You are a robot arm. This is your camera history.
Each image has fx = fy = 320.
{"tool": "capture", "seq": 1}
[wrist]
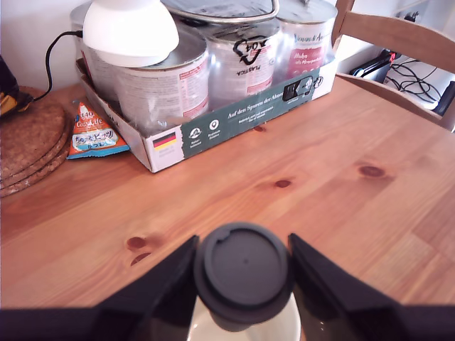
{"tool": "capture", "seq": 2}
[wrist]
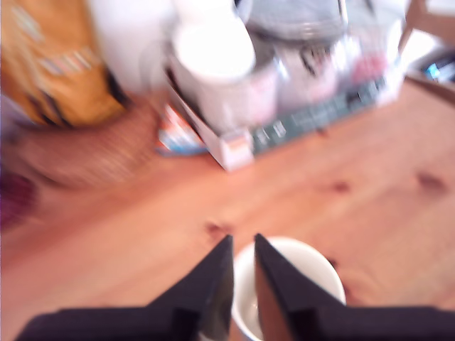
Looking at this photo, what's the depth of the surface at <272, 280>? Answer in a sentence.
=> In this image, the depth of the surface at <272, 280> is roughly 0.092 metres.
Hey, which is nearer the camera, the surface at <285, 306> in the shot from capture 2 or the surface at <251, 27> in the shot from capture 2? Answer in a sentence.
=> When the surface at <285, 306> in the shot from capture 2 and the surface at <251, 27> in the shot from capture 2 are compared by distance to the camera, the closer is the surface at <285, 306> in the shot from capture 2.
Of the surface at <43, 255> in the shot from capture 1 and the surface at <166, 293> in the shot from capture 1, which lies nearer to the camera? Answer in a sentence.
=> Depth-wise, of the surface at <43, 255> in the shot from capture 1 and the surface at <166, 293> in the shot from capture 1, the nearer is the surface at <166, 293> in the shot from capture 1.
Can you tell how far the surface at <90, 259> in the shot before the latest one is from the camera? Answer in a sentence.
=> The z-distance from the camera to the surface at <90, 259> in the shot before the latest one is 0.287 metres.
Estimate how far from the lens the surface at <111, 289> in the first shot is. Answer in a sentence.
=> The camera sees the surface at <111, 289> in the first shot at a depth of 0.267 metres.
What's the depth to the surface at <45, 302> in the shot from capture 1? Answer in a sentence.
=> The surface at <45, 302> in the shot from capture 1 is at a depth of 0.258 metres.
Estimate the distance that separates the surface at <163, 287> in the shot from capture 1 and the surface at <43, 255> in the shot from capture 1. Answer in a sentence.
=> Between the surface at <163, 287> in the shot from capture 1 and the surface at <43, 255> in the shot from capture 1, the distance is 0.252 metres.
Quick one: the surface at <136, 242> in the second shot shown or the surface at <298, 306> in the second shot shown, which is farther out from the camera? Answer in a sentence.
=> As for the surface at <298, 306> in the second shot shown and the surface at <136, 242> in the second shot shown, the farther away is the surface at <136, 242> in the second shot shown.
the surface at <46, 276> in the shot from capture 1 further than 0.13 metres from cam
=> Yes.
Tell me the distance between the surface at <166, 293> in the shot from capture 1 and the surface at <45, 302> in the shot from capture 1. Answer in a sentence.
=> The 3D distance between the surface at <166, 293> in the shot from capture 1 and the surface at <45, 302> in the shot from capture 1 comes to 0.225 metres.
